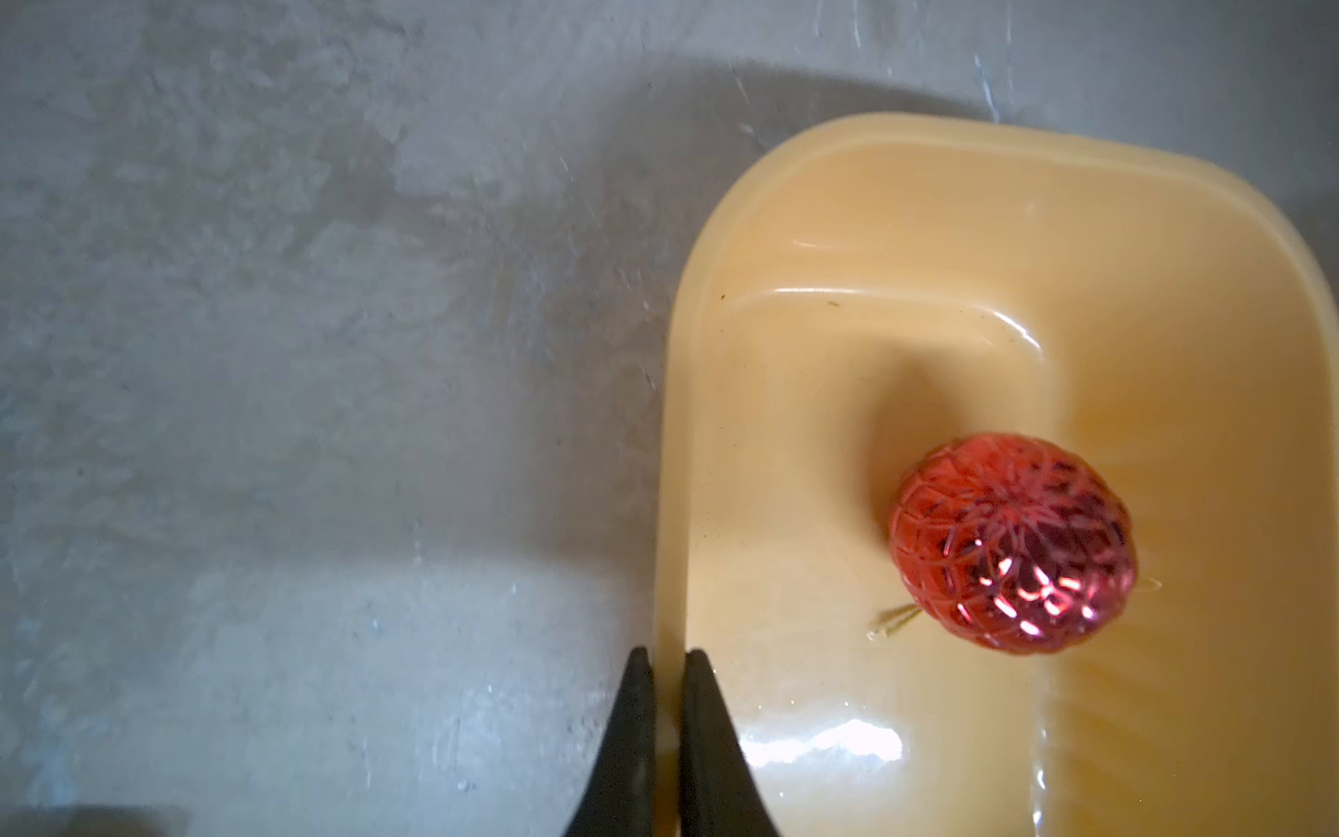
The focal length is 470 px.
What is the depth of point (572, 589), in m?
0.148
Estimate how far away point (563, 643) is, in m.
0.147
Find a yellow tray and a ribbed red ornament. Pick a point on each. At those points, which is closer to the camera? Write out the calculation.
Yellow tray: at (941, 280), depth: about 15.9 cm
Ribbed red ornament: at (1011, 524), depth: about 12.5 cm
Comparison: 12.5 < 15.9
Closer: ribbed red ornament
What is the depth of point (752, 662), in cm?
15.0
